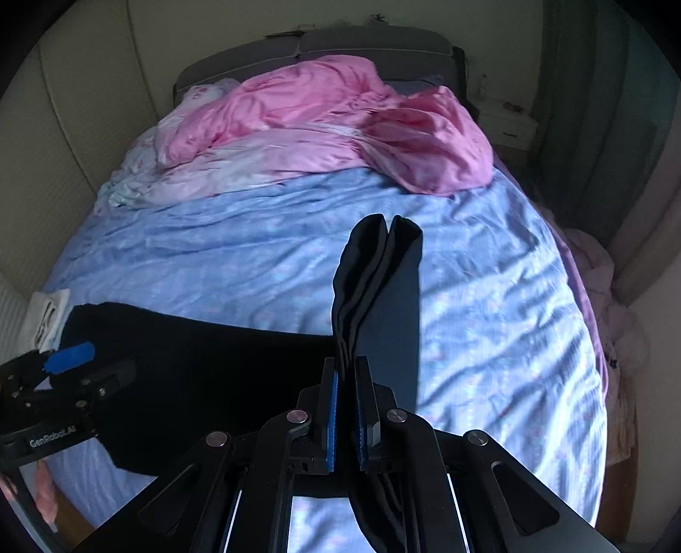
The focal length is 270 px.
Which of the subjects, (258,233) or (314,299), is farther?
(258,233)

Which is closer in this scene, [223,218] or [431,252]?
[431,252]

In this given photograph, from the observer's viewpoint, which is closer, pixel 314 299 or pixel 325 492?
pixel 325 492

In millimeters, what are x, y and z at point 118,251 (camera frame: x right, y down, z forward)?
(-557, -72, 487)

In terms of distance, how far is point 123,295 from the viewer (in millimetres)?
429

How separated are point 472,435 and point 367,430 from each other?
0.108 ft

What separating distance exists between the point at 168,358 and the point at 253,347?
0.503ft

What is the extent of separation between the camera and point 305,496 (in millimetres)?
232

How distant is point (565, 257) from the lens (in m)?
0.42

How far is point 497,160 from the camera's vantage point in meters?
0.71

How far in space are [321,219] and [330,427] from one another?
42.2cm

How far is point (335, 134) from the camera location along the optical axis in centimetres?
55.6

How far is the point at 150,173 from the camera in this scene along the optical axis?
0.71m

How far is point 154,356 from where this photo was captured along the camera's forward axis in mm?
339

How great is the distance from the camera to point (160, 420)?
276 millimetres

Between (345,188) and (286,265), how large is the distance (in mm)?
221

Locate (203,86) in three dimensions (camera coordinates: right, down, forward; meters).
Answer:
(-0.590, -0.828, 0.805)

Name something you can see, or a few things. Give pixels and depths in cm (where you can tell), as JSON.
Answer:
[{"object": "white nightstand", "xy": [509, 125], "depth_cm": 123.4}, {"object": "headboard", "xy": [367, 44]}, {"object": "pants", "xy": [375, 288]}]
